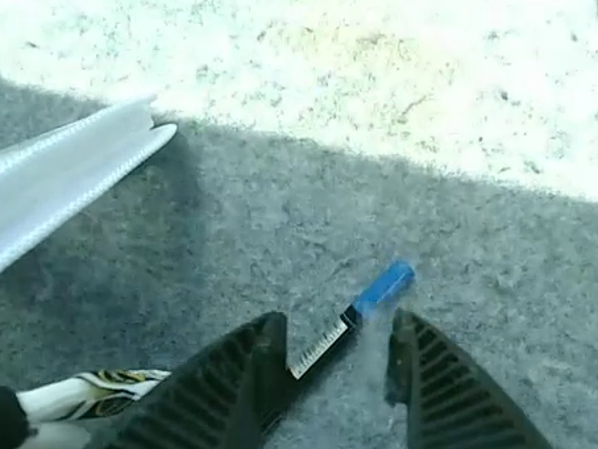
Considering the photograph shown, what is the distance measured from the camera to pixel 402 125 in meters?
0.241

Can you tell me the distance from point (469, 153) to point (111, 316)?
16.7 cm

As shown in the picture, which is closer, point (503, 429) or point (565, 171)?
point (503, 429)

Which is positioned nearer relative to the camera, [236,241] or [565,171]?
[565,171]

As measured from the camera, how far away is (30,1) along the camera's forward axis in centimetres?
29.6

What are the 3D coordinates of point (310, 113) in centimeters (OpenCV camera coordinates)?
(0.5, -4.7, 25.2)

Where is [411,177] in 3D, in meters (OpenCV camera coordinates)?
(0.045, -0.019, 0.237)

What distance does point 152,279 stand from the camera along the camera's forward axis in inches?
10.24

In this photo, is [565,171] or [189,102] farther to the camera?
[189,102]

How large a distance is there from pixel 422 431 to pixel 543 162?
163 millimetres

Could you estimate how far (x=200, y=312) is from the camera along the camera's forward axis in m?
0.252

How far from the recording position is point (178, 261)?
0.258m

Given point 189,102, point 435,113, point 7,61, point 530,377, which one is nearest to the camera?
point 530,377

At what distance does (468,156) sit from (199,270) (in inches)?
4.77

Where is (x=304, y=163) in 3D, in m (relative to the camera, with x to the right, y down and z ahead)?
(0.003, -0.026, 0.249)

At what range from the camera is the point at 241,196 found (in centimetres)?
25.4

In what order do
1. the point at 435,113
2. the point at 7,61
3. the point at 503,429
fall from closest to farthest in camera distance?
the point at 503,429
the point at 435,113
the point at 7,61

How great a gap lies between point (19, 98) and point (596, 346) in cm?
27.4

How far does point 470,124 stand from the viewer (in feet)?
0.769

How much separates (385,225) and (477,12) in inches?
3.76

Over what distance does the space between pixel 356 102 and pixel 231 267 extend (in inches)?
3.44

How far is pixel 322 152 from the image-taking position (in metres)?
0.248

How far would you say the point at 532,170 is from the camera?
226mm
